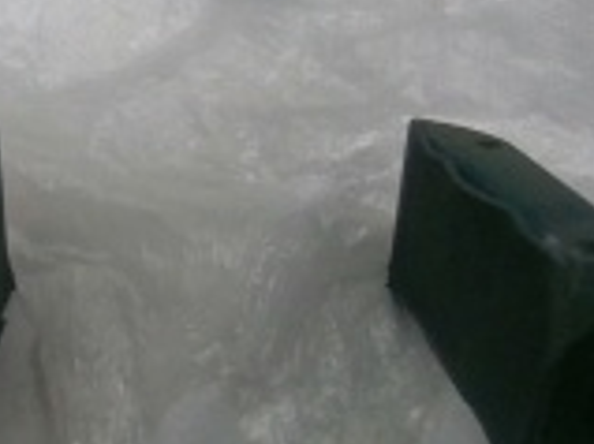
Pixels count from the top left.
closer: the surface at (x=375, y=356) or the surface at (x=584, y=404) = surface at (x=584, y=404)
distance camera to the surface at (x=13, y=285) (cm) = 10
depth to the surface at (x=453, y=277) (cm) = 8
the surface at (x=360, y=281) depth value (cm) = 11
